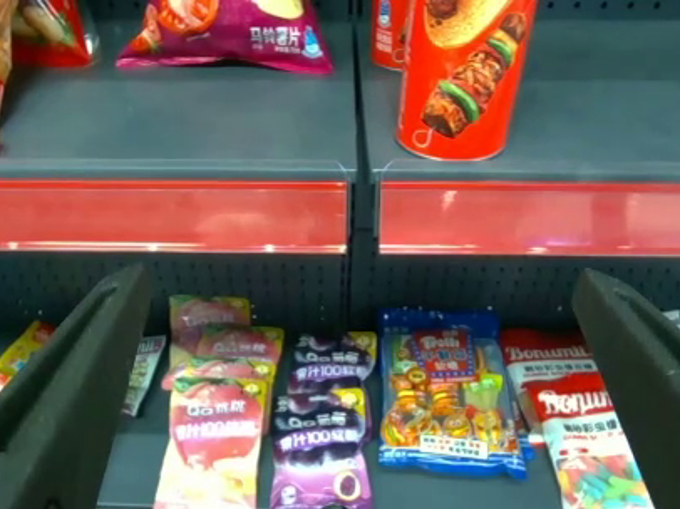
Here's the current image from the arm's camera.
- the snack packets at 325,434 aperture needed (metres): 0.099
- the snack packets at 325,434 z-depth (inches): 25.0
